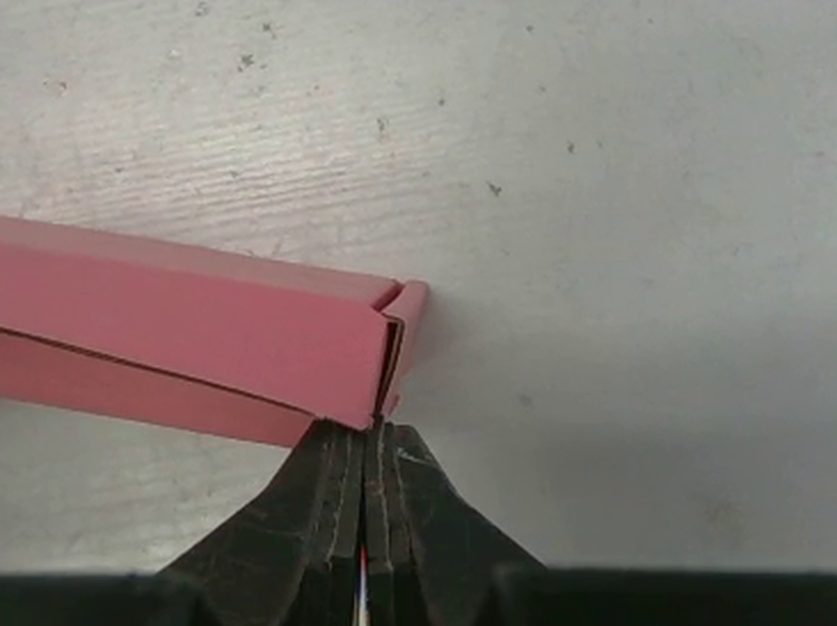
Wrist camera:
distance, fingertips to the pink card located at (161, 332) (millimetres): 33
